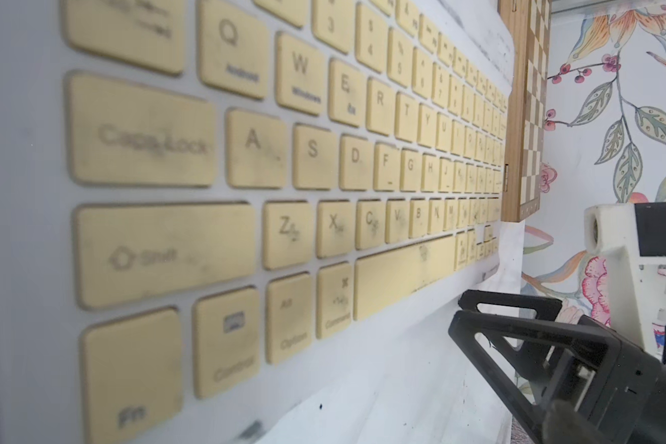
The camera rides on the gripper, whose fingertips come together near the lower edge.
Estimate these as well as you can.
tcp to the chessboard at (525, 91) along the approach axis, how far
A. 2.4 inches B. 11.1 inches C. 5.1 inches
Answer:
B. 11.1 inches
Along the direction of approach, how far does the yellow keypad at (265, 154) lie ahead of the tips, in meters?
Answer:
0.005 meters
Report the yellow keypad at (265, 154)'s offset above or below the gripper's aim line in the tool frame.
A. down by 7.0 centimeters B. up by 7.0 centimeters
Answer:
B. up by 7.0 centimeters
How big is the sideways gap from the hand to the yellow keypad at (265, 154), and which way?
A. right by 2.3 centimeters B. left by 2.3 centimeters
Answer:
B. left by 2.3 centimeters
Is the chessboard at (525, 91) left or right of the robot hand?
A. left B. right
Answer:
B. right
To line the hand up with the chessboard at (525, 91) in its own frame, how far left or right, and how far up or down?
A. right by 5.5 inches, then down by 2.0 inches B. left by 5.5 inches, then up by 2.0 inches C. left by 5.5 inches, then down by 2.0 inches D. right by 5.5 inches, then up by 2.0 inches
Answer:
D. right by 5.5 inches, then up by 2.0 inches
